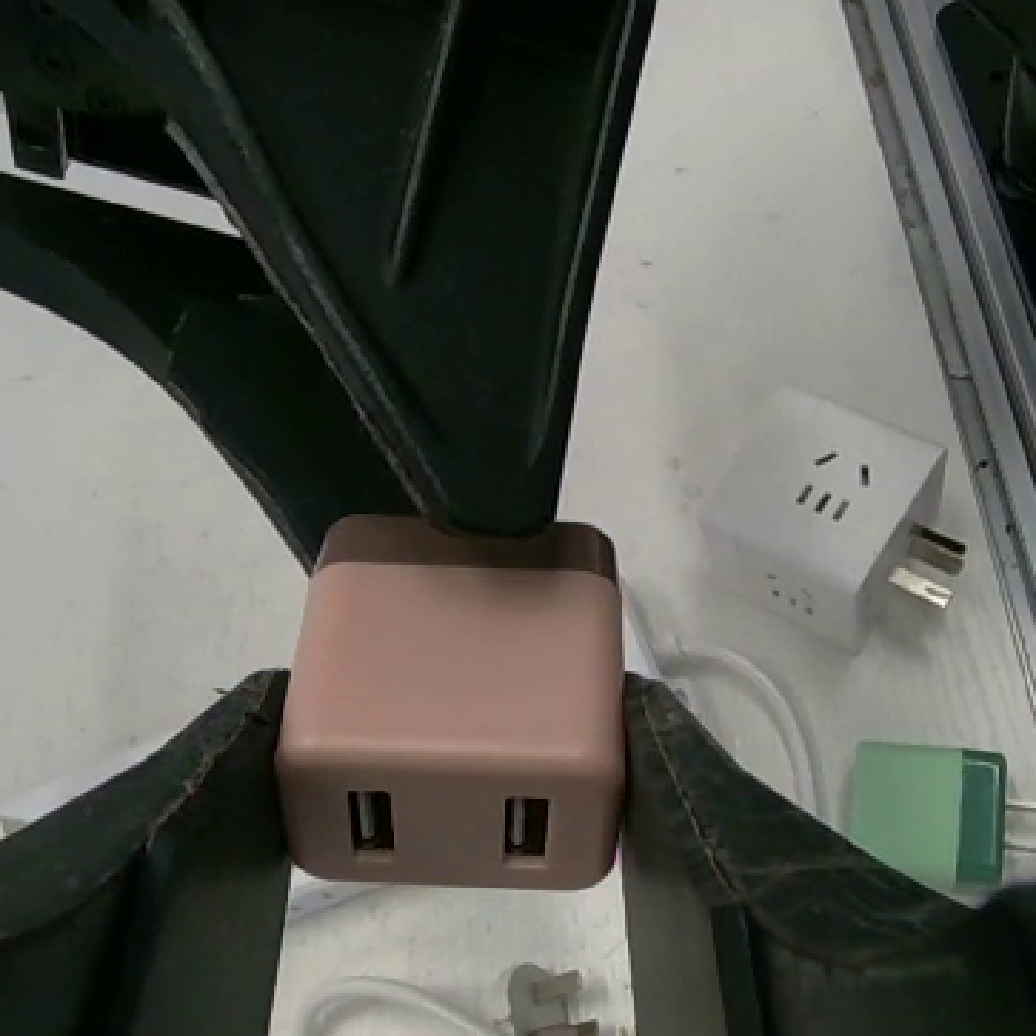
farther of the white adapter at (x=817, y=518) and the plug at (x=449, y=754): the white adapter
the white adapter at (x=817, y=518) to the plug at (x=449, y=754) straight line: 25.8 centimetres
gripper opening for the white adapter at (x=817, y=518): 8.4 centimetres
